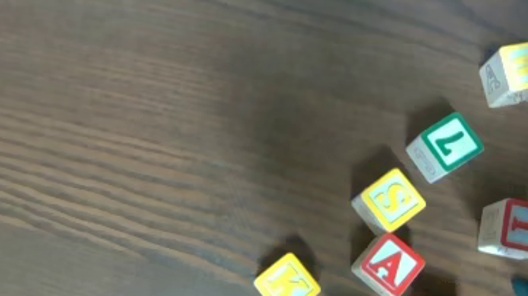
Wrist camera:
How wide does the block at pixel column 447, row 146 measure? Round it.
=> 4 centimetres
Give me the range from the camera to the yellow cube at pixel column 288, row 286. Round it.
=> 29 centimetres
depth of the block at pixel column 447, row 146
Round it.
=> 29 centimetres
